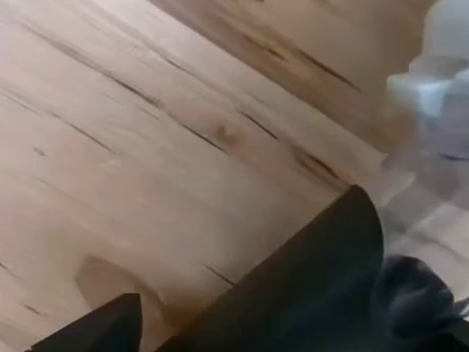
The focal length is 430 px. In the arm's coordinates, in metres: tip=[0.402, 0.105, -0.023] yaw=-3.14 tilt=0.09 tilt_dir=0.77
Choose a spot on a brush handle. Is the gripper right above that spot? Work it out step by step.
Brush handle: at (260, 315)
Going straight down, the gripper lands at: (269, 310)
Gap right in the picture ≈ -0.003 m
Gap up in the picture ≈ 0.010 m
Picture right, in the arm's axes = (cos(yaw), sin(yaw)) = (cos(-3.14), sin(-3.14)) = (-1.000, -0.002)
Picture up, in the arm's axes = (-sin(yaw), cos(yaw)) = (0.002, -1.000)
Move = gap right * picture right + gap up * picture up = -0.003 * (-1.000, -0.002) + 0.010 * (0.002, -1.000) = (0.003, -0.010) m
Target = tip + move = (0.402, 0.105) + (0.003, -0.010) = (0.405, 0.095) m
Length of the move = sqrt(0.003^2 + (-0.010)^2) = 0.010 m
Lined up (within 0.02 m)? 0.010 < 0.02, so yes
